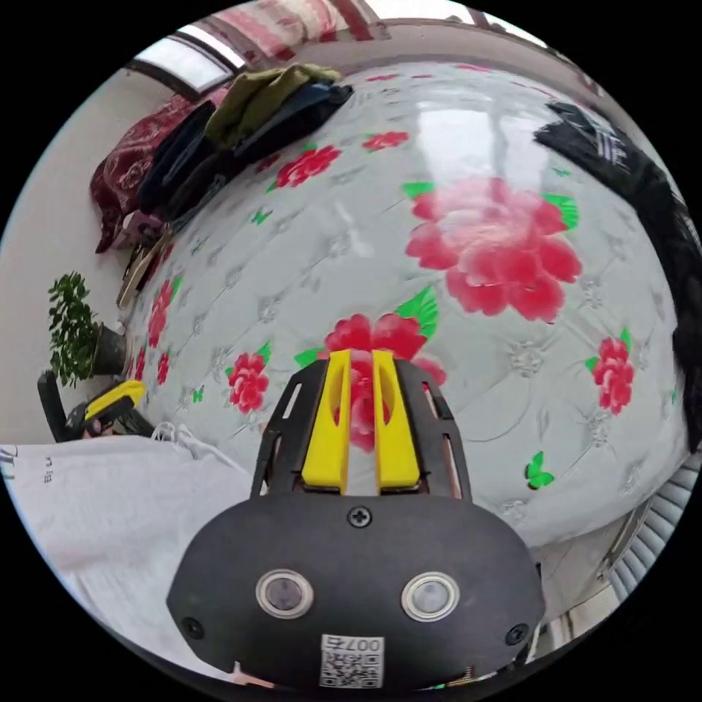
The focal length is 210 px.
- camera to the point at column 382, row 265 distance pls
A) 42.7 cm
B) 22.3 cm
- B
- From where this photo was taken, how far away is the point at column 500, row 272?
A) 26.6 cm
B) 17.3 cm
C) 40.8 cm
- B
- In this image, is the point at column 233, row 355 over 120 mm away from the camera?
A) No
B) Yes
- B
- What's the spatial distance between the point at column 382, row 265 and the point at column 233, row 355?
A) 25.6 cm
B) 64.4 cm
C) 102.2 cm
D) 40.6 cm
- A
